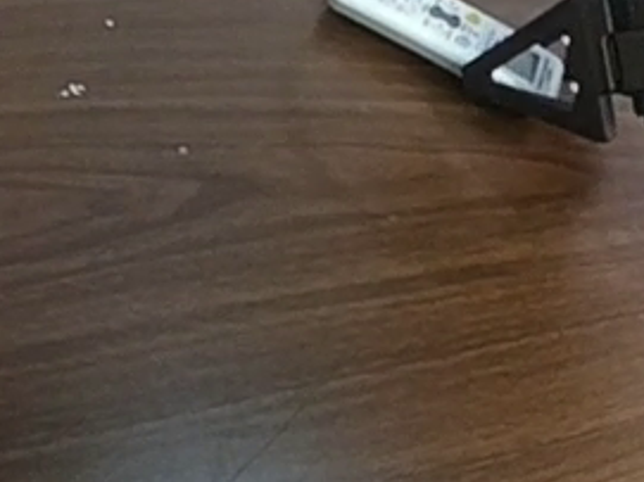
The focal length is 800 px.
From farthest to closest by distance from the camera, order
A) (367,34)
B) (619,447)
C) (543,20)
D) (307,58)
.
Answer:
(367,34), (307,58), (543,20), (619,447)

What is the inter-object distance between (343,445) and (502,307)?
0.102 m

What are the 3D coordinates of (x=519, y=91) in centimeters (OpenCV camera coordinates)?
(9.4, -7.2, 37.0)

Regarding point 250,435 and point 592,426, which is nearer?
point 250,435

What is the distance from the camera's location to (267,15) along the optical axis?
1.309 ft

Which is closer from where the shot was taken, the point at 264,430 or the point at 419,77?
the point at 264,430

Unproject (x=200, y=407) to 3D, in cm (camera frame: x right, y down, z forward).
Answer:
(-4.2, 5.7, 26.8)

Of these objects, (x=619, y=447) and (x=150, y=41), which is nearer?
(x=619, y=447)

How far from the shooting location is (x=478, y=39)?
1.330 feet

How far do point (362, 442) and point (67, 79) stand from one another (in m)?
0.198

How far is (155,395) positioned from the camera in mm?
266

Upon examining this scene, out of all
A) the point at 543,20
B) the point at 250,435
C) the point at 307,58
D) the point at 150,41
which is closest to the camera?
the point at 250,435

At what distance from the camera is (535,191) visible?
0.386 metres

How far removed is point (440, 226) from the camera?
1.151 feet

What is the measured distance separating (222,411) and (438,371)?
0.088m

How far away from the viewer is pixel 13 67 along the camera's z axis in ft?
1.079

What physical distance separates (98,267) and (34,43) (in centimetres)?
12.2

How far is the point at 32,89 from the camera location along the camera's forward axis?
32.5 cm

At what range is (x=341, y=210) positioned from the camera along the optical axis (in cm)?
33.9

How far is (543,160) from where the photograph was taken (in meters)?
0.402

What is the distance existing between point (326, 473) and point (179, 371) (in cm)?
6.2

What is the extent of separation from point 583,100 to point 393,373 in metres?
0.146

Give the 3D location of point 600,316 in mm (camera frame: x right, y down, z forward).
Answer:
(127, 34, 351)
